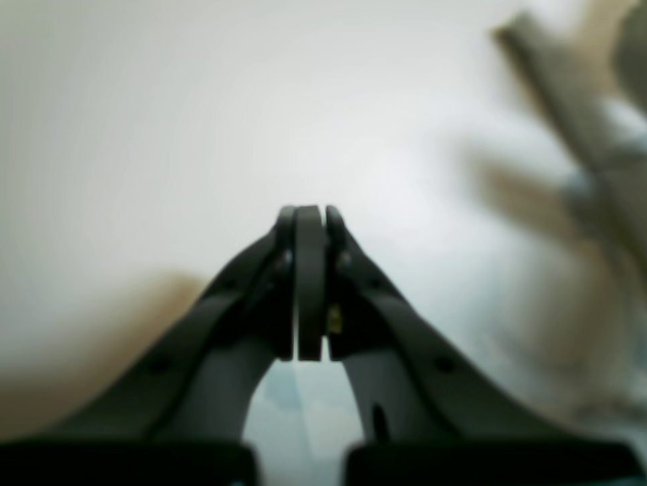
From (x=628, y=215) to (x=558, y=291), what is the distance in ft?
0.188

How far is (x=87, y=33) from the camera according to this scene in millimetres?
187

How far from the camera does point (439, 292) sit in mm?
203

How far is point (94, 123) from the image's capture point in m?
0.187

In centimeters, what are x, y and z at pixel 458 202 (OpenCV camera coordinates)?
(7.4, -2.2, 20.5)

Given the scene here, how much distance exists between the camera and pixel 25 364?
0.605 feet

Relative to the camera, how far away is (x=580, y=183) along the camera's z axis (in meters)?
0.210

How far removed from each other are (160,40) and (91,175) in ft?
0.261

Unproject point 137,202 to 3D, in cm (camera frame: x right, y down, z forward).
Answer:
(-9.8, -2.1, 18.9)

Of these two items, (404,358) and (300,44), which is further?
(300,44)

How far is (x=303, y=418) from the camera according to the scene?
19.6 cm

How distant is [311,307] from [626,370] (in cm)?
21.4

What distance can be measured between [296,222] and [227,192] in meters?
0.095

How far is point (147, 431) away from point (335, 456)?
6.88 inches

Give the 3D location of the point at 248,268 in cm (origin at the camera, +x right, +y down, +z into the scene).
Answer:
(-1.9, 0.7, 9.2)

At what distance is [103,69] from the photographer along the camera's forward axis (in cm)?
18.7

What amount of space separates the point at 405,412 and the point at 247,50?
19.3 centimetres

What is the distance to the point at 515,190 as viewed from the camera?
207 millimetres

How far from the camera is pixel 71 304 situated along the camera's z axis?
0.612ft

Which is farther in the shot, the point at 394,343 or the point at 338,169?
the point at 338,169

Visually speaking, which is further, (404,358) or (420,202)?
(420,202)
